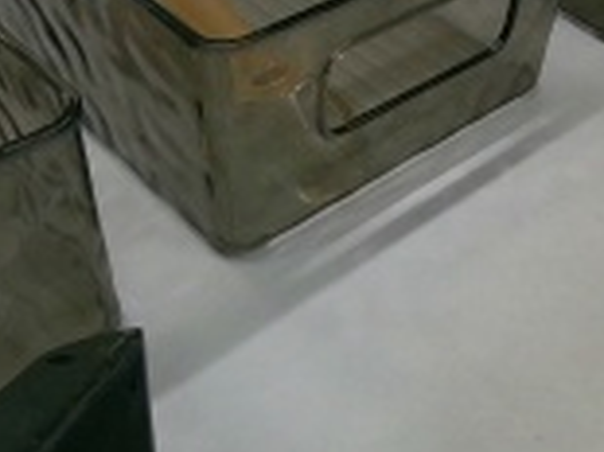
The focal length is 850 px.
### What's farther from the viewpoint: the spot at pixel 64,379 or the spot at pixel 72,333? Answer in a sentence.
Of the spot at pixel 64,379 and the spot at pixel 72,333, the more distant from the viewpoint is the spot at pixel 72,333.

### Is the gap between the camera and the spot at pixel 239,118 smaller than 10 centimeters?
No

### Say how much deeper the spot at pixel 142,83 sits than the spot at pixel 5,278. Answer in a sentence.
Along the viewing axis, the spot at pixel 142,83 lies beyond the spot at pixel 5,278 by 4.7 centimeters.

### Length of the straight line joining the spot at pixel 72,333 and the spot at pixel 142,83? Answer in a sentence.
A string stretched from the spot at pixel 72,333 to the spot at pixel 142,83 would measure 7.3 centimeters.

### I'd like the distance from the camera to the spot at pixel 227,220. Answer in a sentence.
The depth of the spot at pixel 227,220 is 25.4 centimeters.

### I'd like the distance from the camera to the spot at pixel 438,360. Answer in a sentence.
The distance between the camera and the spot at pixel 438,360 comes out to 23.9 centimeters.

